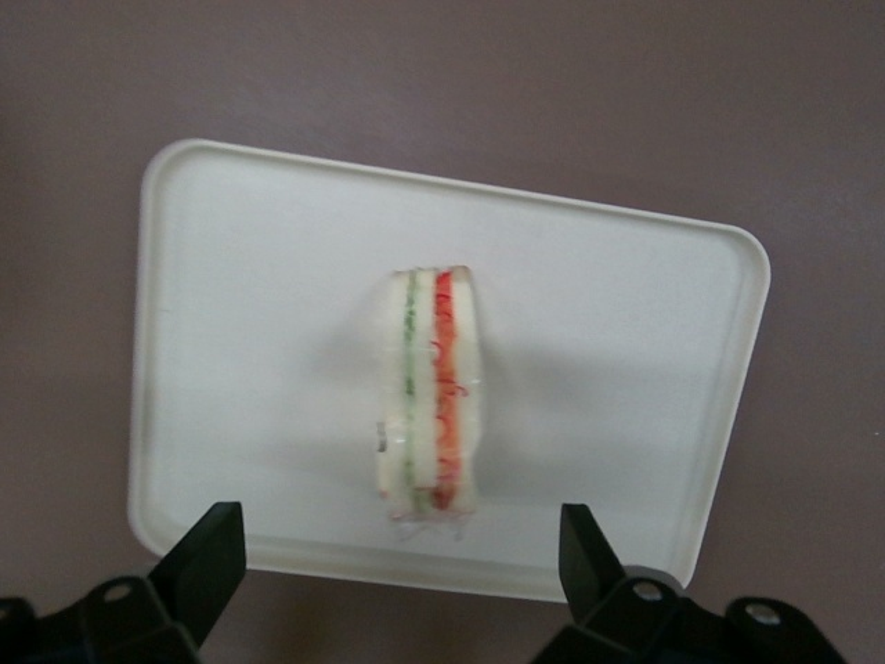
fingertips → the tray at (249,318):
212 mm
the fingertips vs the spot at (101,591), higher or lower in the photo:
higher
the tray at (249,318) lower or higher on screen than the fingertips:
higher
